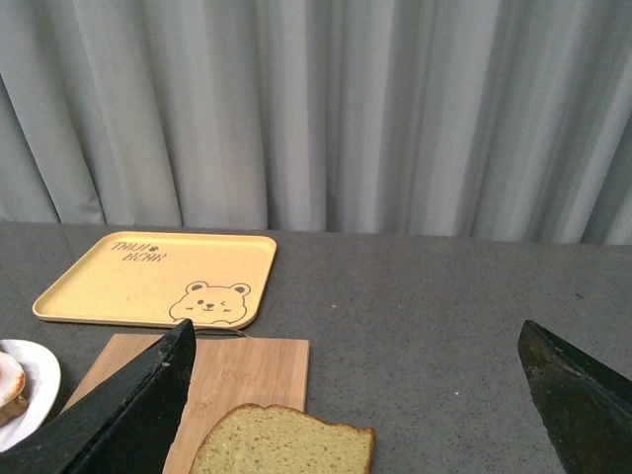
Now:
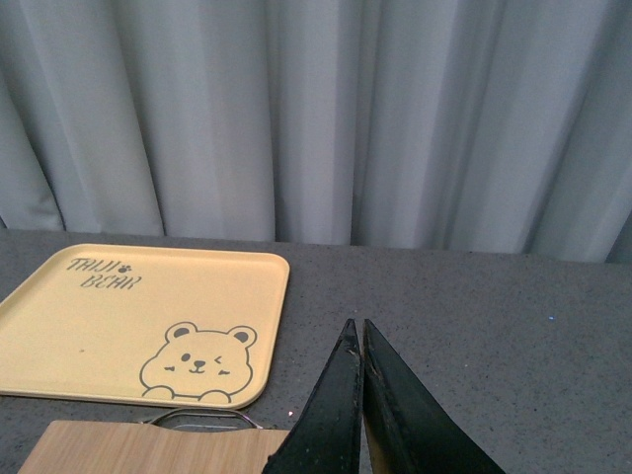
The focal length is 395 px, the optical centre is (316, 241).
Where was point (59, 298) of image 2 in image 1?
[107, 268]
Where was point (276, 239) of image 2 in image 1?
[269, 228]
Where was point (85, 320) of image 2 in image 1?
[127, 281]
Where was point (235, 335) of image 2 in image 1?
[235, 288]
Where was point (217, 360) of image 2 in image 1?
[222, 303]
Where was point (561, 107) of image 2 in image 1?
[472, 123]
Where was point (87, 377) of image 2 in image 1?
[133, 314]
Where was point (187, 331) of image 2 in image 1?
[201, 286]
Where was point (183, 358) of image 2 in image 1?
[198, 302]
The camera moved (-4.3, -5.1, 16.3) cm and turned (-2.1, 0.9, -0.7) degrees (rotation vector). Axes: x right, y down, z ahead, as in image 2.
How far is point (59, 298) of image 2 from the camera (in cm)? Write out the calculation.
In image 1: (107, 268)
Lens distortion: small
Without the rotation = (107, 268) rotated by (2.1, -0.9, 0.7) degrees = (99, 251)
Parallax in y = 251 − 298 = -47 px
Pixels from centre = 251 − 241 = 10 px
Depth = (focal length × move down − pixels from centre × move ahead) ÷ parallax = (395 × (-5.1) − 10 × 16.3) ÷ (-47) = (-2014.5 − 163) ÷ (-47) = -2177.5 ÷ (-47) = 46.3 cm
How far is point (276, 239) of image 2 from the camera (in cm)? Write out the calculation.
In image 1: (269, 228)
Lens distortion: small
Without the rotation = (269, 228) rotated by (2.1, -0.9, 0.7) degrees = (263, 213)
Parallax in y = 213 − 239 = -26 px
Pixels from centre = 213 − 241 = -28 px
Depth = (focal length × move down − pixels from centre × move ahead) ÷ parallax = (395 × (-5.1) − (-28) × 16.3) ÷ (-26) = (-2014.5 − (-456.4)) ÷ (-26) = -1558.1 ÷ (-26) = 59.9 cm
